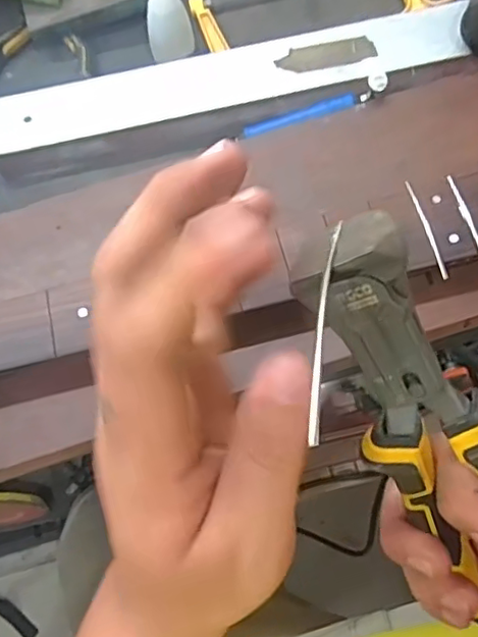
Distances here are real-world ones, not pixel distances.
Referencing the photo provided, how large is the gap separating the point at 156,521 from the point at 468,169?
0.30m

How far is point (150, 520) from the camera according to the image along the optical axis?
18.1 centimetres

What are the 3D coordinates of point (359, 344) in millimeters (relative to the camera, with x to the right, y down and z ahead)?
(42, 10, 207)

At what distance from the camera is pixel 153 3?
448 millimetres

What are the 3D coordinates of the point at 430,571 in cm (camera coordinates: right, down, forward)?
(7.9, 10.4, 23.8)

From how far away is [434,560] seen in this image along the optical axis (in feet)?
0.78

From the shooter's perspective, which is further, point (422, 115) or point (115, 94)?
point (115, 94)

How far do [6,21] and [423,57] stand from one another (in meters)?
0.34

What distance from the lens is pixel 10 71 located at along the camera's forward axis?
501 mm

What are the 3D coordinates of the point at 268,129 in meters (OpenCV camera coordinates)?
(0.022, -0.132, 0.437)

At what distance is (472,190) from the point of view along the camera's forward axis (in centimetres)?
36.6

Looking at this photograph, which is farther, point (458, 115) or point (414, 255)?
point (458, 115)

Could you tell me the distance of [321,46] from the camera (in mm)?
450

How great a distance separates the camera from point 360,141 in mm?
402

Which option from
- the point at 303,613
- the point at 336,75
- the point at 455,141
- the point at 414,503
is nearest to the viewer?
the point at 414,503

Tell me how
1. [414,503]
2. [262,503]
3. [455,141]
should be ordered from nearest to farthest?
[262,503] → [414,503] → [455,141]

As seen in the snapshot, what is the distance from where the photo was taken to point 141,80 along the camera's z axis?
46.4 centimetres

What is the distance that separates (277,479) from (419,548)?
0.10m

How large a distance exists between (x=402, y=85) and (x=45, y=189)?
265mm

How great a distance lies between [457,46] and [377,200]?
0.15 meters

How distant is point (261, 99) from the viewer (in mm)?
447

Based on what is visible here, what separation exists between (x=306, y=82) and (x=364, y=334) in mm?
296

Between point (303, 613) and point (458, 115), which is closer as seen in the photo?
point (458, 115)
